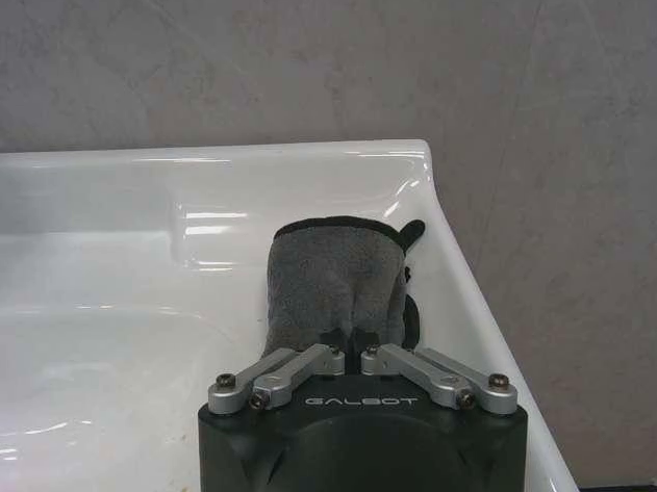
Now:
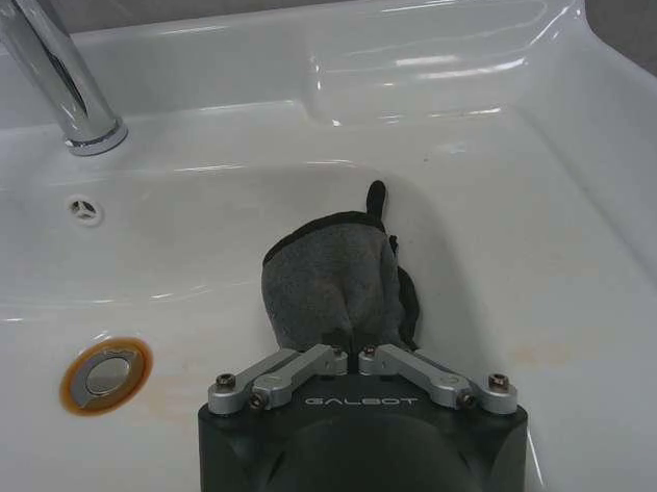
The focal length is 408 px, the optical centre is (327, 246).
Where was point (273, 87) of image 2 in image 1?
[142, 221]
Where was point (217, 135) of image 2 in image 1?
[74, 268]
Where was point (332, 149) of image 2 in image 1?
[180, 296]
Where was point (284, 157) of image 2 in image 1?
[130, 302]
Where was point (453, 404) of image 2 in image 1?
on the gripper
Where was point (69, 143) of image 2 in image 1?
out of view
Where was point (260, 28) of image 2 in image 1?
[128, 168]
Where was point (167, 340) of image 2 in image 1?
out of view
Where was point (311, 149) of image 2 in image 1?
[160, 294]
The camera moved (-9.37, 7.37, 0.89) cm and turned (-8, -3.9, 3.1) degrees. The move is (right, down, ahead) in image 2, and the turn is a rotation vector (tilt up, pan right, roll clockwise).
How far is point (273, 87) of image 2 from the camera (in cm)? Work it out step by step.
In image 1: (142, 221)
Lens distortion: small
Without the rotation = (142, 221) rotated by (8, 3.9, -3.1) degrees = (169, 174)
Disparity in x = 169 − 273 = -104 px
Pixels from centre = 169 − 327 = -158 px
Depth = (focal length × move right − pixels from centre × move ahead) / disparity = (408 × (-9.37) − (-158) × 0.89) / (-104) = (-3822.96 − (-140.62)) / (-104) = -3682.34 / (-104) = 35.4 cm
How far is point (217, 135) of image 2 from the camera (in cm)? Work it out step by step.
In image 1: (74, 268)
Lens distortion: small
Without the rotation = (74, 268) rotated by (8, 3.9, -3.1) degrees = (111, 224)
Disparity in x = 111 − 217 = -106 px
Pixels from centre = 111 − 327 = -216 px
Depth = (focal length × move right − pixels from centre × move ahead) / disparity = (408 × (-9.37) − (-216) × 0.89) / (-106) = (-3822.96 − (-192.24)) / (-106) = -3630.72 / (-106) = 34.3 cm
